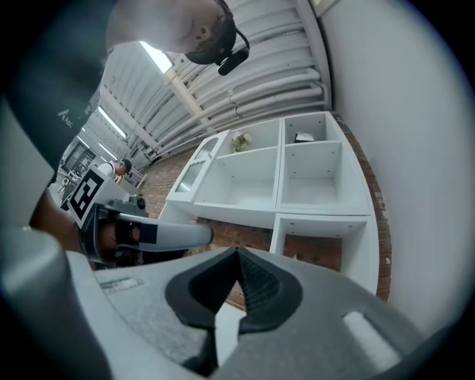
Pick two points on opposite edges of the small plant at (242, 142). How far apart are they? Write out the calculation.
Physical size ≈ 14.2 cm
Edge pixels: (232, 142), (251, 142)
Size in pixels = 251 - 232 = 19 px
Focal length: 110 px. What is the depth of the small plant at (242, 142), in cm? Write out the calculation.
Distance from the camera = focal length * physical size / size in pixels = 110 * 14.2 / 19 = 82.2 cm
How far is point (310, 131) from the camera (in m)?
0.643
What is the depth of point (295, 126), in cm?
65.6
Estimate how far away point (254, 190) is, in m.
0.755
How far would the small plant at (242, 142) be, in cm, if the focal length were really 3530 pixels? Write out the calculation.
Distance from the camera = focal length * physical size / size in pixels = 3530 * 14.2 / 19 = 2638.2 cm
